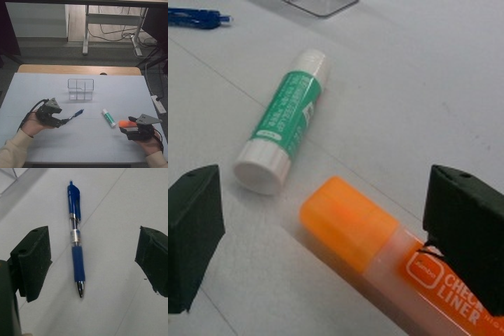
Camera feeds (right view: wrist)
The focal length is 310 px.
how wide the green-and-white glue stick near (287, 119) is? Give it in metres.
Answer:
I'd estimate 0.023 metres.
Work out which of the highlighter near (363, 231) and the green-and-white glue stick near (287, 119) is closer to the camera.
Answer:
The highlighter, by the look of it.
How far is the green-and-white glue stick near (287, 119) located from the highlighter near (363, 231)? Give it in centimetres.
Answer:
Close to 6.6 centimetres.
